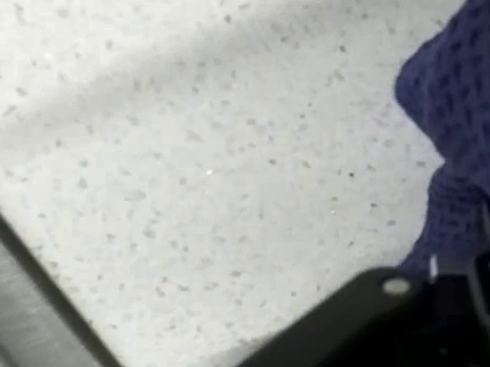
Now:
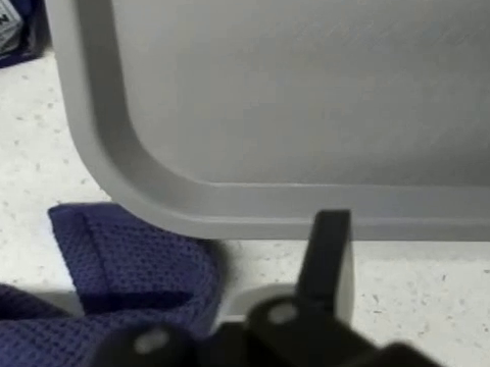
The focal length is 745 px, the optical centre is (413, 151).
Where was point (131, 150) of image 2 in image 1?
out of view
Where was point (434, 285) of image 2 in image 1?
out of view
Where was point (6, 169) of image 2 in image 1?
out of view
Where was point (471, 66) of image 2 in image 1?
out of view
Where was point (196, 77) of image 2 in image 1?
out of view
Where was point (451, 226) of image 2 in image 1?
out of view
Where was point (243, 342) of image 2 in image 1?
on the gripper
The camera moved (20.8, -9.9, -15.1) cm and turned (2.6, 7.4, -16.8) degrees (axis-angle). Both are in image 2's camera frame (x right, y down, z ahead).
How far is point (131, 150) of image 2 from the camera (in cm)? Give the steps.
Same point in image 1: out of view, so can't triangulate
Depth ≈ 32.5 cm
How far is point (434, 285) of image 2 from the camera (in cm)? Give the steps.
Same point in image 1: out of view, so can't triangulate
Depth ≈ 37.2 cm
